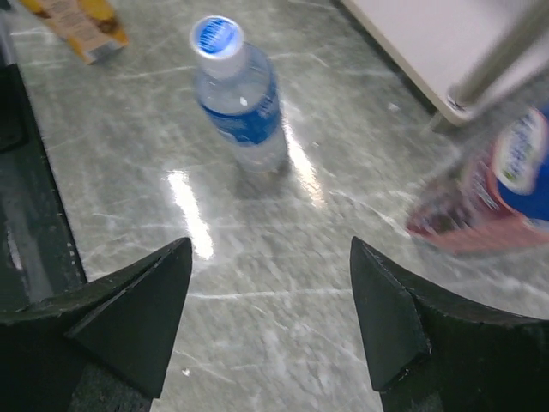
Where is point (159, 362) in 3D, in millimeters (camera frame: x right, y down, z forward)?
(-41, 53, 112)

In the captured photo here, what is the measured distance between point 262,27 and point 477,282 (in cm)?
39.8

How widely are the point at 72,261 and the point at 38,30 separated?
326 mm

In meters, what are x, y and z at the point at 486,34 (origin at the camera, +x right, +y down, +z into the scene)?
(0.209, -0.172, 0.338)

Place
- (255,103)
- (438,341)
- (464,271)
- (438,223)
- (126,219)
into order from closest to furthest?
(438,341) → (255,103) → (438,223) → (464,271) → (126,219)

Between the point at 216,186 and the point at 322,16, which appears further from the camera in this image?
the point at 322,16

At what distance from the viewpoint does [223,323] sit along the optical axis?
1.227 ft

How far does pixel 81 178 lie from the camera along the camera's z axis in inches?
16.45

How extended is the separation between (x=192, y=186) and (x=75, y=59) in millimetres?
247

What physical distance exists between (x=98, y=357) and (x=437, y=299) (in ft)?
0.261

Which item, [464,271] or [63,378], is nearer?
[63,378]

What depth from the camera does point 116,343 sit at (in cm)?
8.3

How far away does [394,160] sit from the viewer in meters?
0.390

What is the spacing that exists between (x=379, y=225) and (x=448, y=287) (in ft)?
0.320

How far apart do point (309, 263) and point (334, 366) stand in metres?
0.111

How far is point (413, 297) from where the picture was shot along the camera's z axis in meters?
0.082

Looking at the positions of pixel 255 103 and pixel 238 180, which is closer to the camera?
pixel 255 103

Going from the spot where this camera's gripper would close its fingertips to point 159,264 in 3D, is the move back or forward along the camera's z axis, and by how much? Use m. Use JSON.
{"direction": "back", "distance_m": 0.038}

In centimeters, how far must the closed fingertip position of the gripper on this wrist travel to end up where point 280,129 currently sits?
18.9

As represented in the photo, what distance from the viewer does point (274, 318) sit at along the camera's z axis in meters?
0.371

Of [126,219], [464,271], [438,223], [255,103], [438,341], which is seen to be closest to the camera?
[438,341]

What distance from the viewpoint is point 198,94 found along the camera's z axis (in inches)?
9.62

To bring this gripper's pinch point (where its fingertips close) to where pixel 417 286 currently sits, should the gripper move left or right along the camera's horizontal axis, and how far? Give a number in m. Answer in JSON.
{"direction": "right", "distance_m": 0.042}

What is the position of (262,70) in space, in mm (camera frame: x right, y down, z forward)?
(-13, -95, 239)

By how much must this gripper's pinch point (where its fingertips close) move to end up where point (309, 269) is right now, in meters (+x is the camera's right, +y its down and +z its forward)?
(0.037, 0.054, 0.228)

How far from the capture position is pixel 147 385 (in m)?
0.102

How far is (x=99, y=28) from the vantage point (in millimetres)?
402
